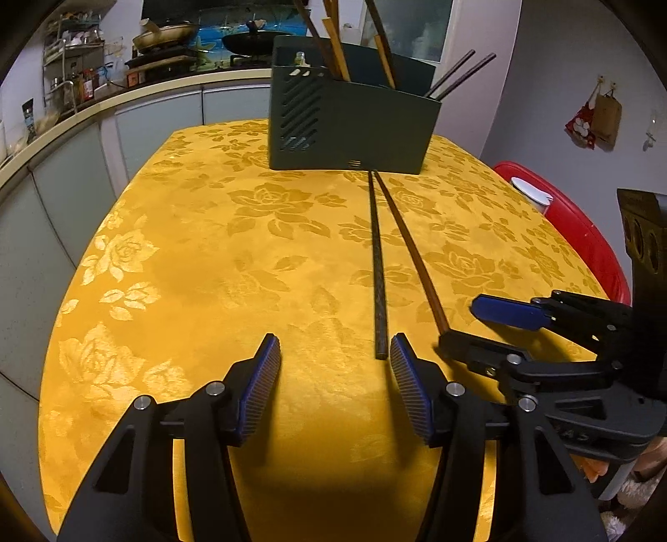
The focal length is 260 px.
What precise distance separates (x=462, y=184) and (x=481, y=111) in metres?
0.703

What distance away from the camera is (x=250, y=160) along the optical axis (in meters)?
0.297

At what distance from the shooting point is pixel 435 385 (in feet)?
0.262

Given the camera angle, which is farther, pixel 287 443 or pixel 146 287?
pixel 146 287

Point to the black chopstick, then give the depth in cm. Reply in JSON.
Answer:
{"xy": [377, 266], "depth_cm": 18.9}

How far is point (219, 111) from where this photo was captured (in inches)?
28.40

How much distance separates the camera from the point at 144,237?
0.591 feet

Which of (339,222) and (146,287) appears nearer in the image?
(146,287)

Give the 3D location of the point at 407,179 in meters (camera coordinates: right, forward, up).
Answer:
(0.099, 0.312, 0.129)

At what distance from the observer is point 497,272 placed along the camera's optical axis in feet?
0.681

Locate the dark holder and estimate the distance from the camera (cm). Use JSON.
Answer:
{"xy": [354, 121], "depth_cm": 25.6}

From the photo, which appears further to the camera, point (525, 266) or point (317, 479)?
point (525, 266)

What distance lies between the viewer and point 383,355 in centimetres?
13.8

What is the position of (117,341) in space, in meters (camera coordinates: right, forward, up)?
(-0.135, 0.116, -0.040)

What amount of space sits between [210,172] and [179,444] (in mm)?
283

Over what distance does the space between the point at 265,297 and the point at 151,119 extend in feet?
3.207

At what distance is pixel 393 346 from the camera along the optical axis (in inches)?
4.61

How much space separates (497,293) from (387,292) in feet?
0.346

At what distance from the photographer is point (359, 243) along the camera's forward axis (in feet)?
0.677

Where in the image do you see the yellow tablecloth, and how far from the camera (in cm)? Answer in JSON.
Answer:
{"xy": [188, 251], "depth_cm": 17.6}
